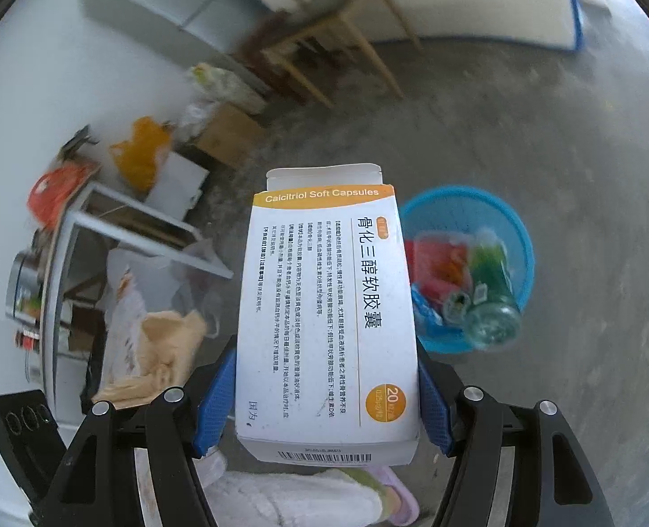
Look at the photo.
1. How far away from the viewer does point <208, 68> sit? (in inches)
45.5
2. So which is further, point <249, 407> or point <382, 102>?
point <382, 102>
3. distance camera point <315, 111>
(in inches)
42.5
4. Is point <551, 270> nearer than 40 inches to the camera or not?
yep
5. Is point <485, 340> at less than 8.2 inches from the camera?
nope
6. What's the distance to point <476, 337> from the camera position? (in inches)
10.6
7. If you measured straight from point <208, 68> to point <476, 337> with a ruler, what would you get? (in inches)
67.1
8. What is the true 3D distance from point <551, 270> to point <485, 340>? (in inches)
12.4
